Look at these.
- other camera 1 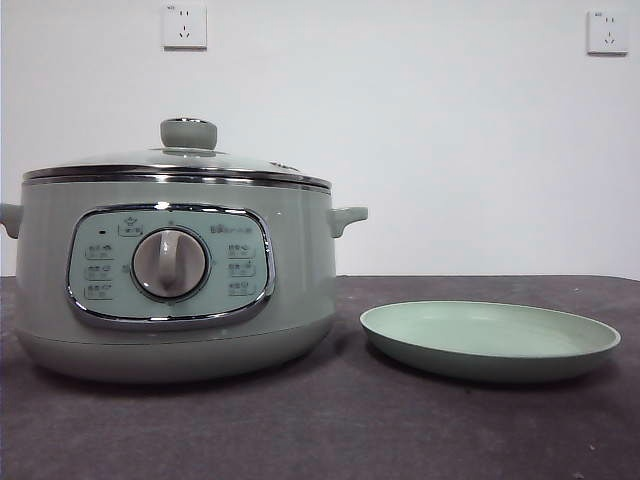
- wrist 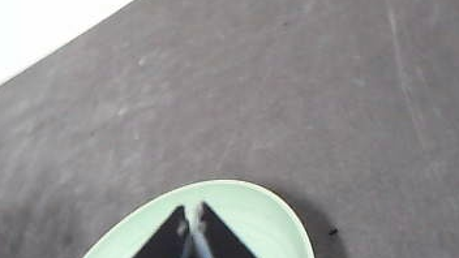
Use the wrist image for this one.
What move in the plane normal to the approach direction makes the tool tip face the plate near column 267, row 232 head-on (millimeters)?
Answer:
right 44 / down 122
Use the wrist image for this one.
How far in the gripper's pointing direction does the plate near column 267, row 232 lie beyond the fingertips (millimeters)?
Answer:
179
